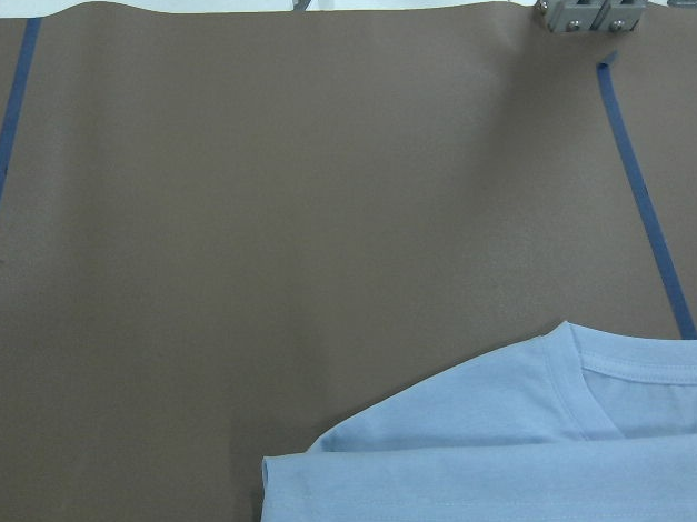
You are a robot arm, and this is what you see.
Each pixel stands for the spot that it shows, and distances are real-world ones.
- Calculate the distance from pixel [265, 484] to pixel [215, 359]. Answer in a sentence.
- It comes to 0.069 m.
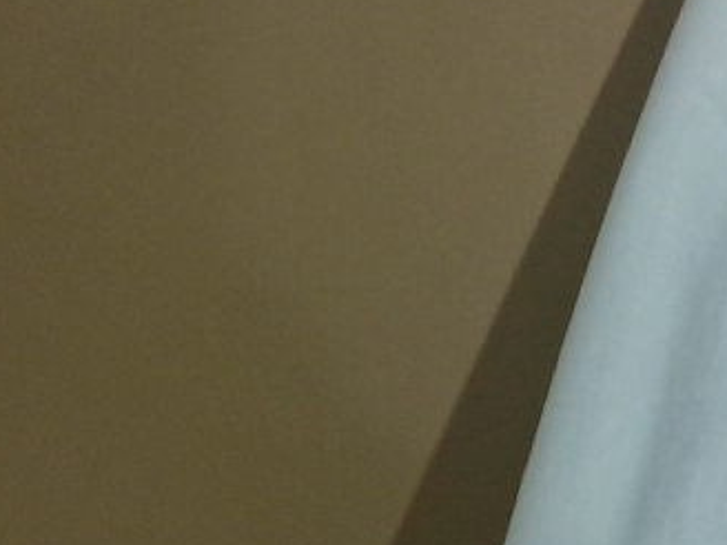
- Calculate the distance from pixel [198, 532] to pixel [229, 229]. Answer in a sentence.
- It comes to 0.054 m.
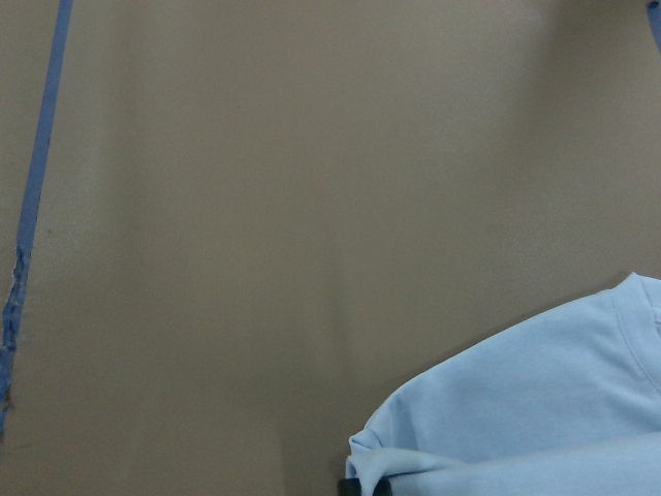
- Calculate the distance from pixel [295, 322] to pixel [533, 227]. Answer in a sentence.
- It comes to 0.142 m.
